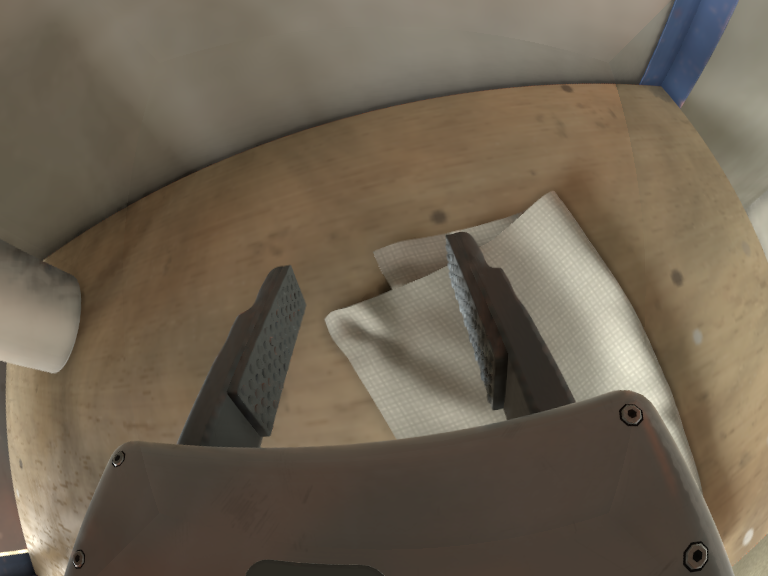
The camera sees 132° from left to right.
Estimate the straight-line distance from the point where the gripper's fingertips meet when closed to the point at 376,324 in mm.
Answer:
48

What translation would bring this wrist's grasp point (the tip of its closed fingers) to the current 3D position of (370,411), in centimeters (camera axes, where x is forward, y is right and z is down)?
(2.8, -0.2, 7.8)

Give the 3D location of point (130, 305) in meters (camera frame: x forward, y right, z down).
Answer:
(0.223, -0.213, 0.015)

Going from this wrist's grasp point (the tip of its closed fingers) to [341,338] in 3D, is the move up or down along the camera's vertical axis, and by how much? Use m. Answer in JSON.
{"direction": "down", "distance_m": 0.039}

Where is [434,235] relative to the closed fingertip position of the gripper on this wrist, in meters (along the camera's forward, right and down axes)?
(0.055, 0.036, -0.022)

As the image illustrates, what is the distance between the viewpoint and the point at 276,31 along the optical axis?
16.6cm

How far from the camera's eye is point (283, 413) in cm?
17.9

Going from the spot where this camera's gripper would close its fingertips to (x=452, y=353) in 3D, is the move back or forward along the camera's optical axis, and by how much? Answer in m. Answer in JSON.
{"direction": "forward", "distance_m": 0.029}

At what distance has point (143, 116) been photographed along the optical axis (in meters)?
0.189

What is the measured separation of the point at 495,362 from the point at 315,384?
0.436 feet

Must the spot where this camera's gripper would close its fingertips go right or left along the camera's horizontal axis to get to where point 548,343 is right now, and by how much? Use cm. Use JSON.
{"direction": "right", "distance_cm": 9.7}

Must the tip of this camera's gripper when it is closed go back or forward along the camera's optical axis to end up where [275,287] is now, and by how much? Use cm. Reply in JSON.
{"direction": "back", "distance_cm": 2.4}

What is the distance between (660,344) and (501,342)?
0.168 meters

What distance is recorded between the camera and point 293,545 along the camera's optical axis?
0.033 m

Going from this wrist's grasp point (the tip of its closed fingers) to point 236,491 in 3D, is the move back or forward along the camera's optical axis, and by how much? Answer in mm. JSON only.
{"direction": "back", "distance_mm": 105}

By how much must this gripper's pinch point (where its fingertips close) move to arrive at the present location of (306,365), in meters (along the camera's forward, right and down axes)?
(0.041, -0.040, 0.056)

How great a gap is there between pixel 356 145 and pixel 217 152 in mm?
129

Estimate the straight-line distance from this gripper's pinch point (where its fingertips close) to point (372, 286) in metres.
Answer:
0.052

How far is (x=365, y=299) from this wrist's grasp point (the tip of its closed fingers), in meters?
0.052

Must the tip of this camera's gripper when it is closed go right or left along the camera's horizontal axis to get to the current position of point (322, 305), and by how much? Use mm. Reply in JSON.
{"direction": "left", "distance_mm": 31}
